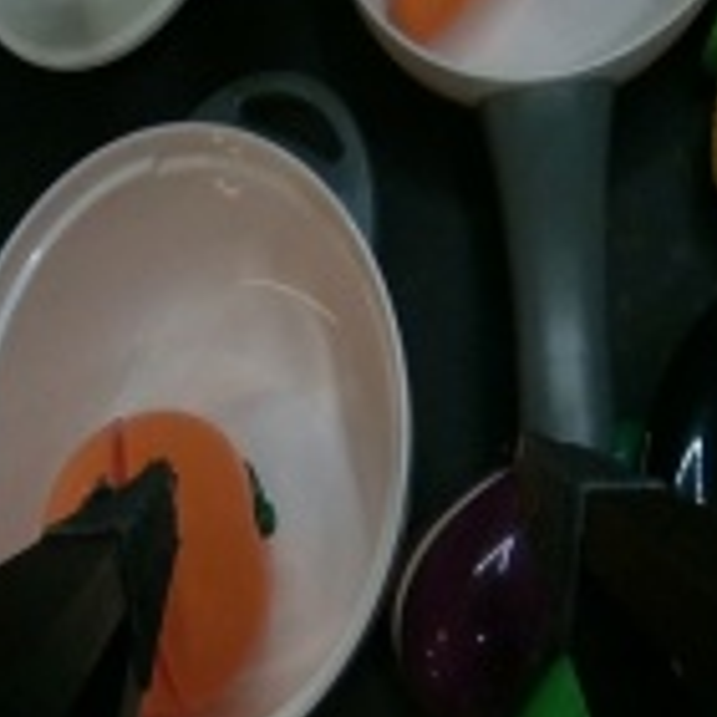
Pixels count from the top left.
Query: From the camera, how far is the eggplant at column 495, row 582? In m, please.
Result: 0.188 meters
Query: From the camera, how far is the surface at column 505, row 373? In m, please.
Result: 0.228 meters
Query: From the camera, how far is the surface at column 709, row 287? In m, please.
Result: 0.218 meters
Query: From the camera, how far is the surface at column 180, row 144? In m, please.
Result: 0.203 meters
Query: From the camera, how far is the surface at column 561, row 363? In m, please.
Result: 0.197 meters
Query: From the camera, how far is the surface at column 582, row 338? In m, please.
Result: 0.198 meters
